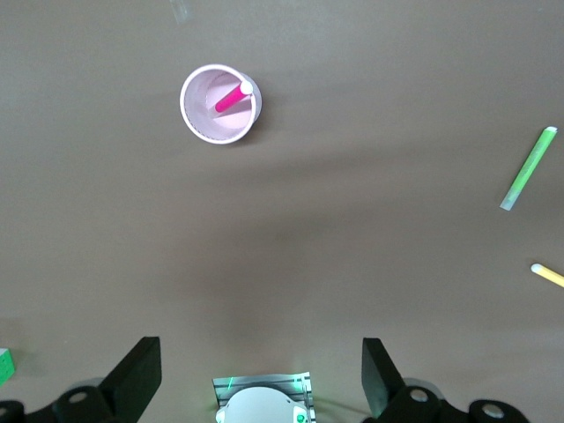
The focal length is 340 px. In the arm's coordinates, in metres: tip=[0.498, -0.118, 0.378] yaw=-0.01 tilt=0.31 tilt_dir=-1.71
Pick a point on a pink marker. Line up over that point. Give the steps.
Pink marker: pixel (243, 90)
Where the gripper would land: (287, 159)
Error right in the picture ≈ -0.043 m
Error up in the picture ≈ 0.105 m
Picture right, in the arm's axes = (cos(yaw), sin(yaw)) = (cos(-0.01), sin(-0.01)) = (1.000, -0.010)
Picture up, in the arm's axes = (-sin(yaw), cos(yaw)) = (0.010, 1.000)
Move = error right · picture right + error up · picture up = -0.043 · (1.000, -0.010) + 0.105 · (0.010, 1.000) = (-0.042, 0.105) m
New position = tip + move = (0.498, -0.118) + (-0.042, 0.105) = (0.456, -0.013) m
Distance to move = √((-0.042)² + 0.105²) = 0.113 m
Already lined up (within 0.02 m)? 0.113 ≥ 0.02, so no
